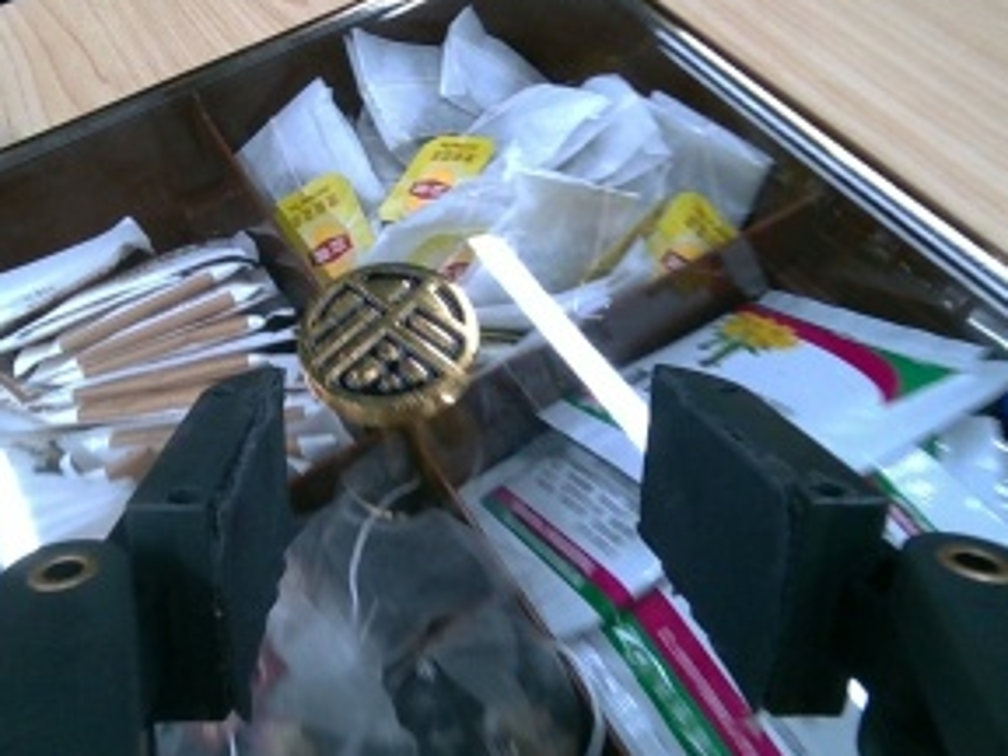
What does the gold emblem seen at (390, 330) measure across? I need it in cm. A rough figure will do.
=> 3 centimeters
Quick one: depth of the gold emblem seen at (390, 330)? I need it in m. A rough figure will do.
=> 0.14 meters
